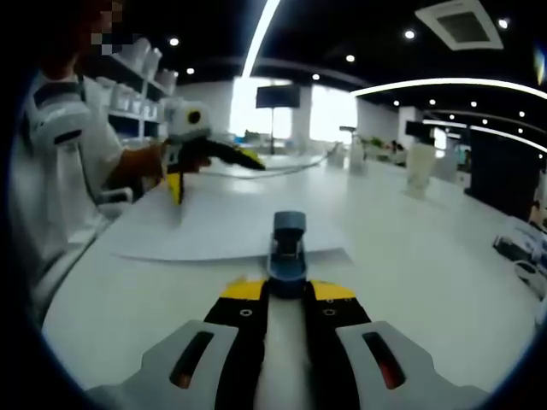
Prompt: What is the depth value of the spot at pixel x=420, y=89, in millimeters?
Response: 3351 mm

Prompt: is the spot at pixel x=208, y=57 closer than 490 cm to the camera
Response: yes

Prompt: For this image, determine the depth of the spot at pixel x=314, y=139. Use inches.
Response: 194.2 in

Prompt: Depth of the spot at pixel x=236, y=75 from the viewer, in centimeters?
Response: 390.2 cm

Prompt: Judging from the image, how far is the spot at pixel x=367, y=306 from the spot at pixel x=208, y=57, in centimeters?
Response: 474.3 cm

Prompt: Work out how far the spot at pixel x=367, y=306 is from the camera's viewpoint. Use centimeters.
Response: 10.2 cm

